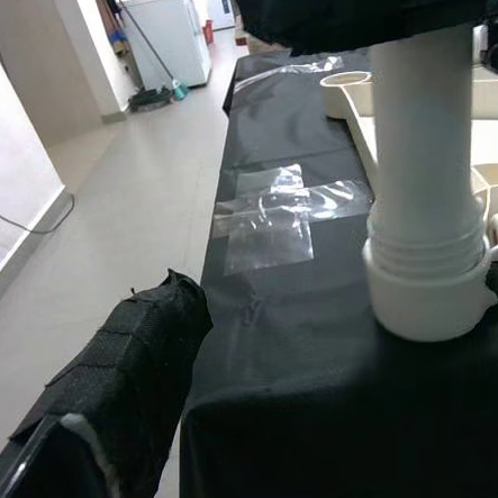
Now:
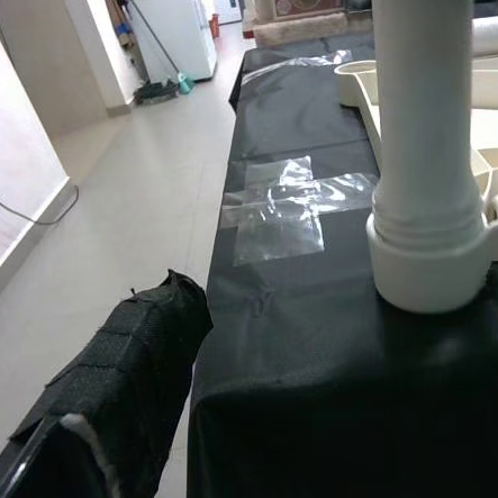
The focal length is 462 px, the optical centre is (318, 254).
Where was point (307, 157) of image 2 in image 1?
[297, 166]
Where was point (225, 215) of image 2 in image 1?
[216, 224]
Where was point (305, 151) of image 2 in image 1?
[295, 159]
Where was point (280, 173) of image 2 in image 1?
[271, 182]
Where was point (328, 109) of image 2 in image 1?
[318, 117]
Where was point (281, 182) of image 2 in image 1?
[272, 191]
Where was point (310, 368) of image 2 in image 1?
[299, 376]
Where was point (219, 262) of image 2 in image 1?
[210, 271]
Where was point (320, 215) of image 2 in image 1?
[311, 223]
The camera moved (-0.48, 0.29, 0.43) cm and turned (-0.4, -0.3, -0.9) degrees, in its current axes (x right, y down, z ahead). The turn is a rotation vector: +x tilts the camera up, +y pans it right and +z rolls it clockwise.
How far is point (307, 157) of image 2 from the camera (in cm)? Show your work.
Match in image 1: (297, 166)
Lens distortion: small
Without the rotation = (297, 166) rotated by (0.4, 0.3, 0.9) degrees = (301, 162)
Disparity in x = 301 - 307 = -6 px, too small to triangulate
Estimated depth: about 41.4 cm
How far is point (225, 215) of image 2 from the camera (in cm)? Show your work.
Match in image 1: (216, 224)
Lens distortion: small
Without the rotation = (216, 224) rotated by (0.4, 0.3, 0.9) degrees = (219, 219)
Disparity in x = 219 - 225 = -6 px, too small to triangulate
Estimated depth: about 34.4 cm
